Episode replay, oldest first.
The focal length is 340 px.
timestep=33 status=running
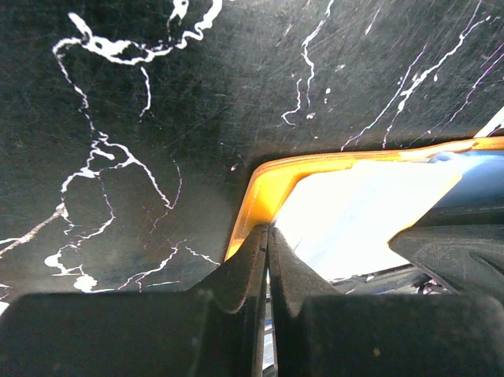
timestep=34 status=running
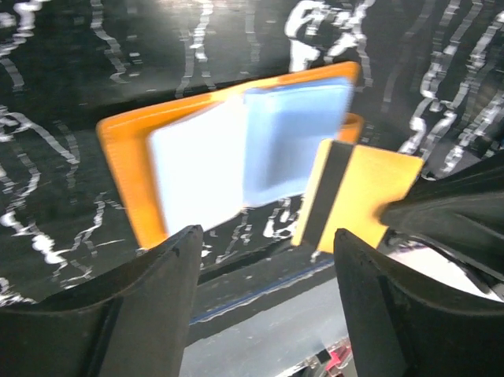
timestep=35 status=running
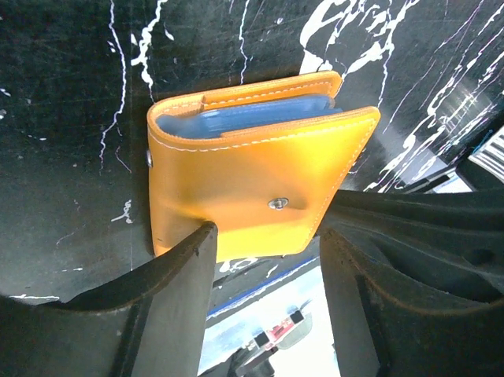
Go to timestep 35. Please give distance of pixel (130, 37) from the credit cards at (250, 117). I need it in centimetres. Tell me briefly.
Straight-line distance, pixel (130, 37) to the credit cards at (250, 117): 4.3 cm.
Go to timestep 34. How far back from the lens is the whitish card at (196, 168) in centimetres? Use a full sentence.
The distance from the camera to the whitish card at (196, 168) comes out to 19.5 cm.
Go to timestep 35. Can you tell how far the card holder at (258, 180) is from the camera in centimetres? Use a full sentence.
The card holder at (258, 180) has a depth from the camera of 12.2 cm.
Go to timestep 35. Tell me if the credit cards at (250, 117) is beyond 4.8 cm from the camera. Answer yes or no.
yes
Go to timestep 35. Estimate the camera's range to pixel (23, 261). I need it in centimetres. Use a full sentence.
The distance from the camera to pixel (23, 261) is 12.1 cm.
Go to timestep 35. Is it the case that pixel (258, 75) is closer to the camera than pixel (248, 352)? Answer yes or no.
yes
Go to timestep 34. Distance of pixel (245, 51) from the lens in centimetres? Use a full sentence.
The z-distance from the camera to pixel (245, 51) is 17.9 cm.
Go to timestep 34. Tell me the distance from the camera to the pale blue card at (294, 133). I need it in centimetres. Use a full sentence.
The distance between the lens and the pale blue card at (294, 133) is 21.7 cm.
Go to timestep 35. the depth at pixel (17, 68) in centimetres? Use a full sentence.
The distance between the lens and pixel (17, 68) is 7.1 cm.
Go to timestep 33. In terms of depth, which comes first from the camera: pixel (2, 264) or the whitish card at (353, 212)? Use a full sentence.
Of pixel (2, 264) and the whitish card at (353, 212), the shallower in depth is pixel (2, 264).
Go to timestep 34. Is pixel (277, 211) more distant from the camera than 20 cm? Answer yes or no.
yes
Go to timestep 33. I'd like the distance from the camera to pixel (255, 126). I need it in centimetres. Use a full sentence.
Pixel (255, 126) sits 9.6 cm from the camera.
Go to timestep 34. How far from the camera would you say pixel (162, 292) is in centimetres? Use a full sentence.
Along the camera's viewing axis, pixel (162, 292) is 9.8 cm out.
